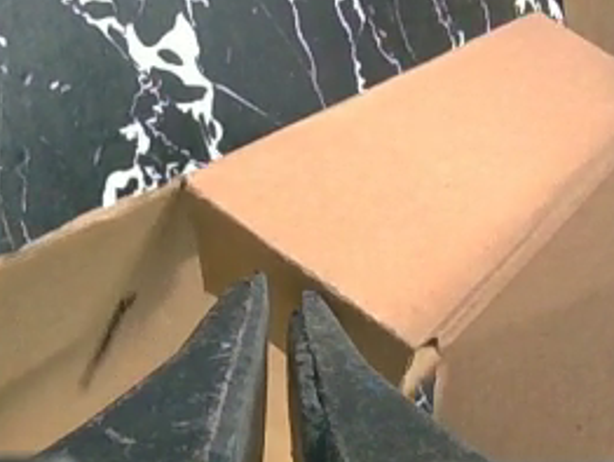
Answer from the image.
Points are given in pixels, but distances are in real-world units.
distance the point at (533, 34) to the point at (542, 303): 0.130 metres
the point at (333, 327) depth: 0.123 metres
depth of the point at (469, 174): 0.190 metres
the point at (383, 275) camera range: 0.154 metres
spatial distance the point at (444, 439) to the point at (469, 174): 0.109 metres
camera range to the point at (533, 34): 0.261 metres
